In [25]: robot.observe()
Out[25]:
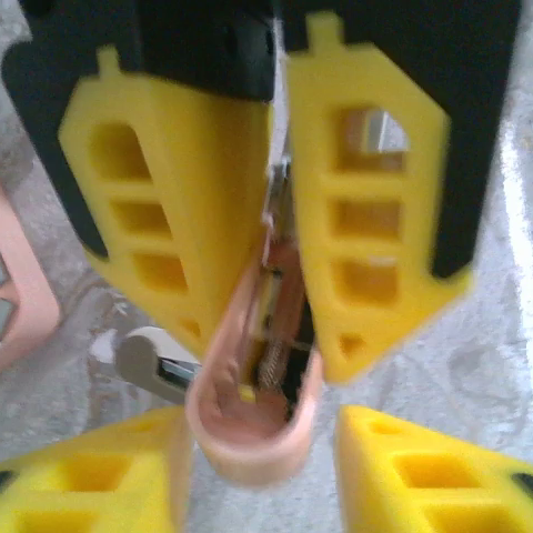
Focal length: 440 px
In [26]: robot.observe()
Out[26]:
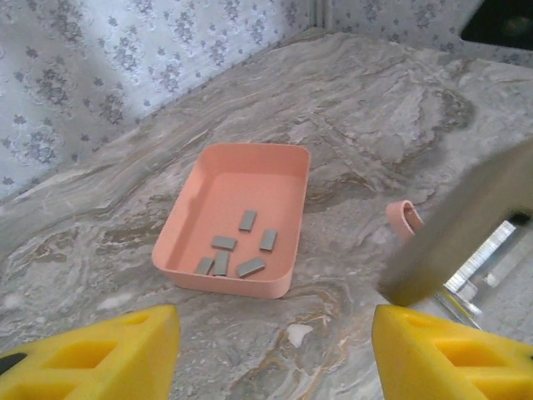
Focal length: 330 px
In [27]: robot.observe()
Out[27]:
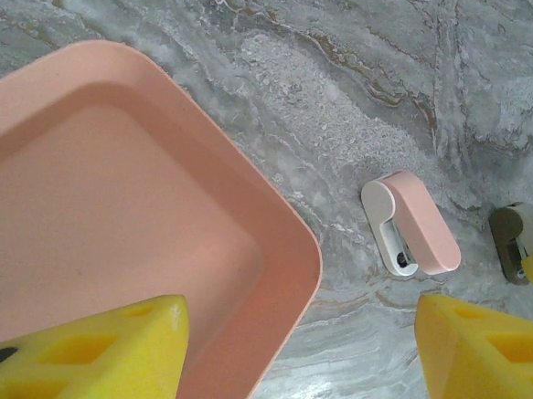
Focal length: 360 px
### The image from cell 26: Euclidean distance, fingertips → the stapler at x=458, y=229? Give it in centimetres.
5.5 centimetres

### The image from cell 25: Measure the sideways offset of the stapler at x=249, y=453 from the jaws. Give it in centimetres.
0.2 centimetres to the left

